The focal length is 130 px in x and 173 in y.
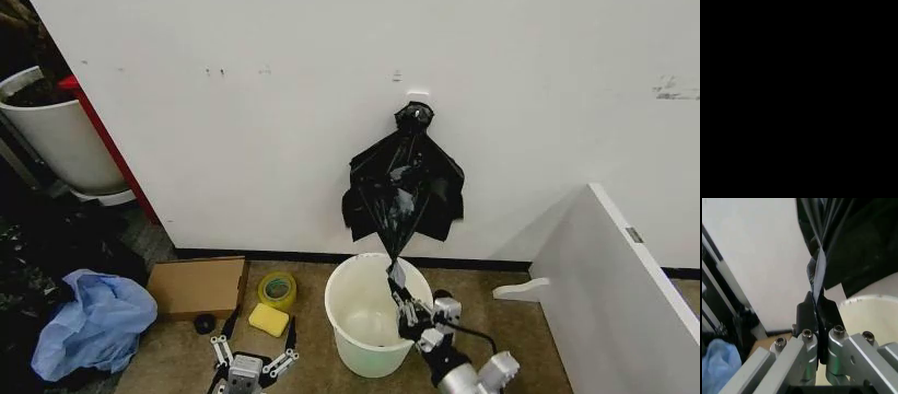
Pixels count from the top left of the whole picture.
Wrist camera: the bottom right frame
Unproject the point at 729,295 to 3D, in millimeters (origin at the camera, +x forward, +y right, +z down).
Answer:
(1222, -659, -7)

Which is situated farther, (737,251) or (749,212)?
(737,251)

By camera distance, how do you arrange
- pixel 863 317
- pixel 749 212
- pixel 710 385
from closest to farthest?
1. pixel 863 317
2. pixel 749 212
3. pixel 710 385

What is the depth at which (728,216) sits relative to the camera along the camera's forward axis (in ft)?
1.936

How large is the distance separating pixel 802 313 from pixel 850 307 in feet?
0.872

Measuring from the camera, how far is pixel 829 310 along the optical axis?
0.110 metres

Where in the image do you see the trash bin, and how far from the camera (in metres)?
(882, 316), 0.306 metres

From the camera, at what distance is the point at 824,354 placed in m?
0.096

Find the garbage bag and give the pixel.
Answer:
(820, 276)

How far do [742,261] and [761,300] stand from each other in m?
0.196

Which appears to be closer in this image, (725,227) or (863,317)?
(863,317)

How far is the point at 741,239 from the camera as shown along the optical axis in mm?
626

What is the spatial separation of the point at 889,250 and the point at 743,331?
952 mm

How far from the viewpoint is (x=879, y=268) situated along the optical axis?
0.405 meters

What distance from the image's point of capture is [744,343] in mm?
904

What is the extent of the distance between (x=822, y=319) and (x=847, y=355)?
2.8cm

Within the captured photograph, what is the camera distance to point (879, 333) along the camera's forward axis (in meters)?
0.326

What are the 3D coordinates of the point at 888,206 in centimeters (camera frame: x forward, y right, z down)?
(31.6, 21.2, -16.0)

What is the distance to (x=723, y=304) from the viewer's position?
3.725 feet
